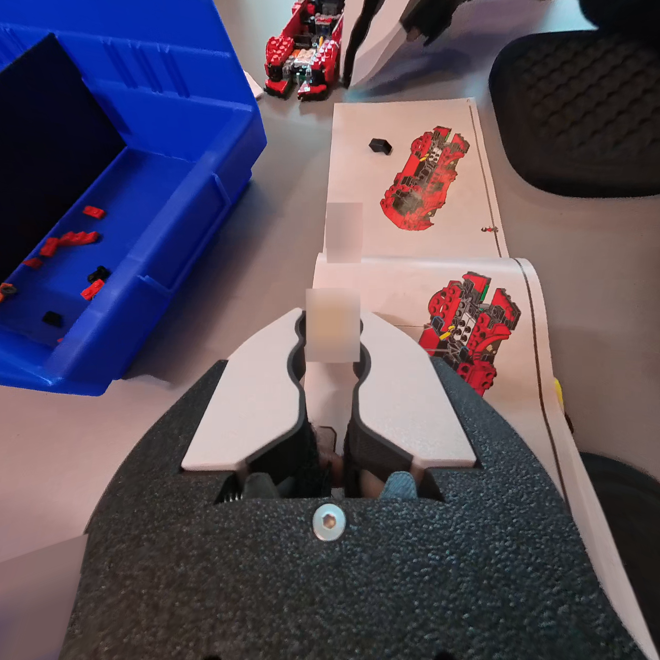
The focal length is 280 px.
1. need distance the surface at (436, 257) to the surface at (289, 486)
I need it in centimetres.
I'd say 15.5 cm.
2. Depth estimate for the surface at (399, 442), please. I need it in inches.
It's roughly 2.6 in from the lens.
